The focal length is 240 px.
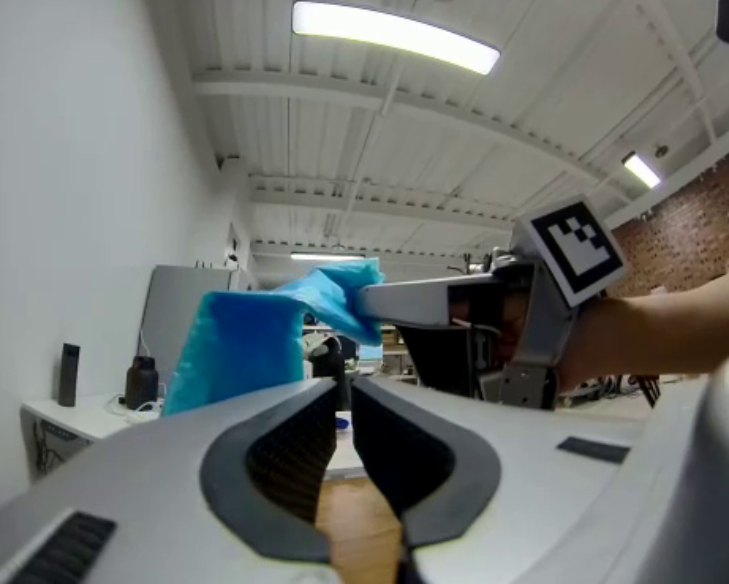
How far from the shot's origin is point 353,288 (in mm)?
192

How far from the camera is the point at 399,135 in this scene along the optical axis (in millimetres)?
1885

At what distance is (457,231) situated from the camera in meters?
3.718

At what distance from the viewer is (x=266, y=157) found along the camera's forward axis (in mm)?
2003

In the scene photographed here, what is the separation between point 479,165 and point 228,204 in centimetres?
260.6

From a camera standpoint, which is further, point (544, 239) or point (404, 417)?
point (544, 239)

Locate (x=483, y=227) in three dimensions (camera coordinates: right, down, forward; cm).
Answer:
(176.7, -91.3, 328.6)

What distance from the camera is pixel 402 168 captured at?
7.609ft

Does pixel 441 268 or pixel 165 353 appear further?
pixel 441 268

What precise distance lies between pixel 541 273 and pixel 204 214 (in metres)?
2.233

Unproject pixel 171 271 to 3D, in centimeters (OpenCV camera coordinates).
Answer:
(-109.4, -8.8, 109.8)

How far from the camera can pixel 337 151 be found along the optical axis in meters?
2.027

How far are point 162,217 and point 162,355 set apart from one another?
812mm

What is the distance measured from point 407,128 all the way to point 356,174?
66.1 cm

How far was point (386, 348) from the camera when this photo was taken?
149.94 inches

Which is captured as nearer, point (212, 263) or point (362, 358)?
point (212, 263)

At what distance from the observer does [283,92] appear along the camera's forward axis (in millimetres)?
1221

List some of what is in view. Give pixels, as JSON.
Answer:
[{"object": "bag", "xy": [237, 352]}]
